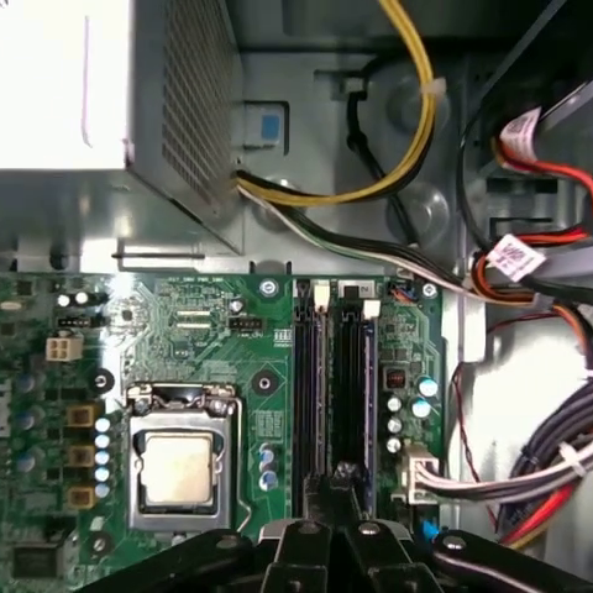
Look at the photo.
> Nudging the green motherboard located at x=57, y=361 so it sits further from the image's vertical centre line means moving it which way, left or right?
left
> Would taping a card over the left half of the image leave the square silver processor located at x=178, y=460 mostly uncovered?
no
> If arms enter from the left and right edges of the photo and the nearer arm always does the grasp, should the left arm take the square silver processor?
yes
> To back away from the green motherboard located at x=57, y=361, should the gripper move toward the right or left side of the image?
right
